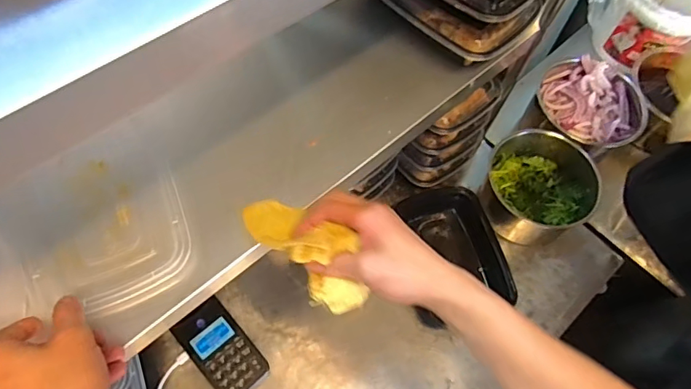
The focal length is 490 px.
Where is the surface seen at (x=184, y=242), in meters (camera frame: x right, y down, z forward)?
(-0.148, 0.044, 0.450)

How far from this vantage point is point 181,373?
2.125 ft

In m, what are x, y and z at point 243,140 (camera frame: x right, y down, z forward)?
(-0.104, -0.055, 0.499)

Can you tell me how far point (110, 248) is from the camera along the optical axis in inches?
17.47

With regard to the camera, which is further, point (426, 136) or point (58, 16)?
point (426, 136)

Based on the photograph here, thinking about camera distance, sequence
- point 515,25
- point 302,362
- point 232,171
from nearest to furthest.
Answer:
point 232,171 < point 515,25 < point 302,362

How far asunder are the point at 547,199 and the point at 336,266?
485mm

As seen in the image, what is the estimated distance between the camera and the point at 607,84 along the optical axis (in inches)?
31.27

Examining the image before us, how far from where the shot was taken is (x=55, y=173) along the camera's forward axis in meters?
0.481

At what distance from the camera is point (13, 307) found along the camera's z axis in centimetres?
39.8

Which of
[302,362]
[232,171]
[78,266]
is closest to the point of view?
[78,266]

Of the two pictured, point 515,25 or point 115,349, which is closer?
point 115,349

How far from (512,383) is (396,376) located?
0.313 meters

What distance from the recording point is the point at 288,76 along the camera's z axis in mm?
526

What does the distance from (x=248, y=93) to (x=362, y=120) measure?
0.404 feet

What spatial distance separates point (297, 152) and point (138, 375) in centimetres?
32.2

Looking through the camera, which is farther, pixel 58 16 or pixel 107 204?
pixel 107 204

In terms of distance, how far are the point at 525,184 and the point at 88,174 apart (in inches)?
24.81

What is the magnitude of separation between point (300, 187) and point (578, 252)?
51.8cm

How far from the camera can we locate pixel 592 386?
360mm

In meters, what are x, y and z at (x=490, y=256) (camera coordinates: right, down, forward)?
(0.217, 0.093, 0.738)

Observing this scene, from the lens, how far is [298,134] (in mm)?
511

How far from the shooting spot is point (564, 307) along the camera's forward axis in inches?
29.47
